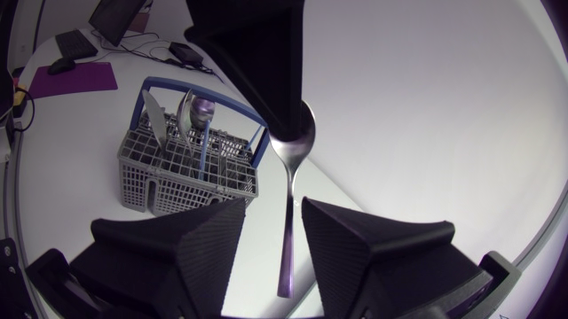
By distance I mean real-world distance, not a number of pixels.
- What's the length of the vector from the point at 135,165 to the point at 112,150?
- about 199 millimetres
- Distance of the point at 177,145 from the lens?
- about 289 millimetres
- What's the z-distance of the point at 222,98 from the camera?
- about 266 millimetres
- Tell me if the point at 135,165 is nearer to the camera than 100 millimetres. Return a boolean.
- false
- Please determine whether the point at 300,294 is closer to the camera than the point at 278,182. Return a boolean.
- true
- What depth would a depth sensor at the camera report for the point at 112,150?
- about 328 millimetres
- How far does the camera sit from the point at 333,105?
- about 719 millimetres
